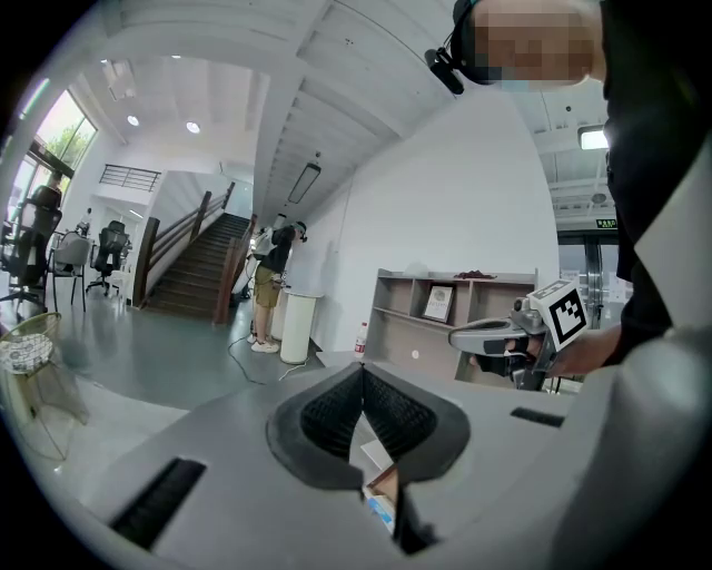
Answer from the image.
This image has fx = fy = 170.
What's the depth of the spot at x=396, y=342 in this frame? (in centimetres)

102.5 centimetres

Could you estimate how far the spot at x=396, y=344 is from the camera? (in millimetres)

1021 millimetres

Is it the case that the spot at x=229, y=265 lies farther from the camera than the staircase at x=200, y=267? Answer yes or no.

no

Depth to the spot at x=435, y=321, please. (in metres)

0.789 metres

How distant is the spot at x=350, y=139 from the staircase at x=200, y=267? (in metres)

3.292 metres

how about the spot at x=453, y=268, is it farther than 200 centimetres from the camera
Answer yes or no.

no

